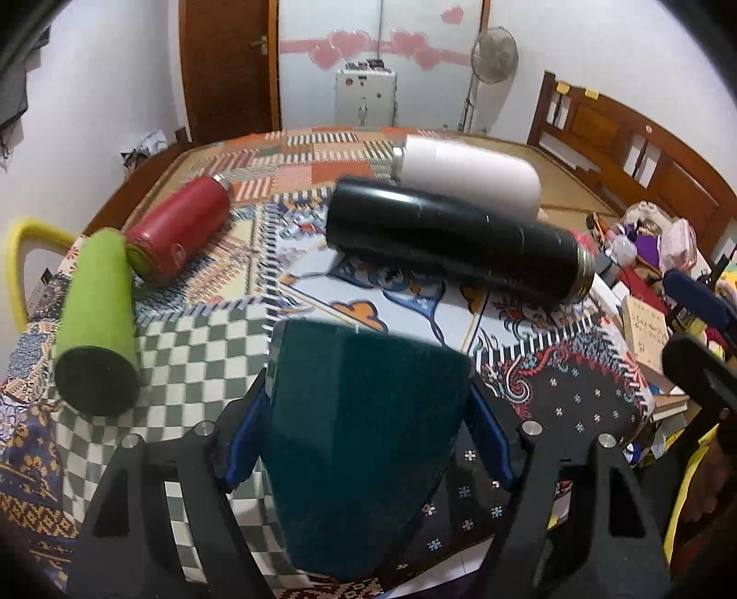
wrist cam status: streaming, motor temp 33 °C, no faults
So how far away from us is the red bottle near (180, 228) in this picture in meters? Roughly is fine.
0.19 m

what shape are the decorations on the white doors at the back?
They're heart-shaped.

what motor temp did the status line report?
33 °C

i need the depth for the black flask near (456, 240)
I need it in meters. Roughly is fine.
0.18 m

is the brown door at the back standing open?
No, it's shut.

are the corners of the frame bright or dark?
The corners are dark, with black vignetting around the edge of the view.

